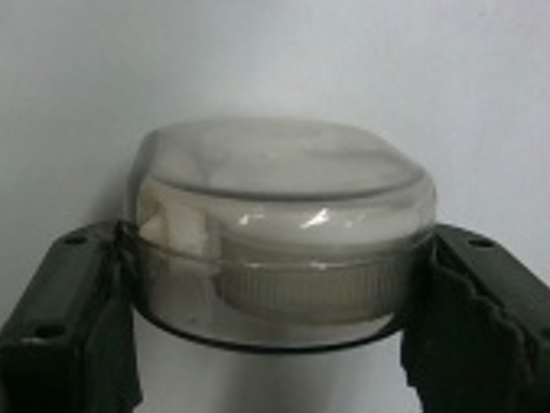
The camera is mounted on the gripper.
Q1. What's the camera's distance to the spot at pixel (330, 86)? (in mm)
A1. About 149 mm.

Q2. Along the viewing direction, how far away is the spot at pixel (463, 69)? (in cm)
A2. About 15.2 cm.

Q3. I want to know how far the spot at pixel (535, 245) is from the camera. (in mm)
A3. About 146 mm.

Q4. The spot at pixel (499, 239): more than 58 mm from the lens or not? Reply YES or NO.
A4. YES.

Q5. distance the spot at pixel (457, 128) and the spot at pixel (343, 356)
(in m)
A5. About 0.052 m.

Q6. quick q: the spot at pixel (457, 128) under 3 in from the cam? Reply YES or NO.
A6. NO.

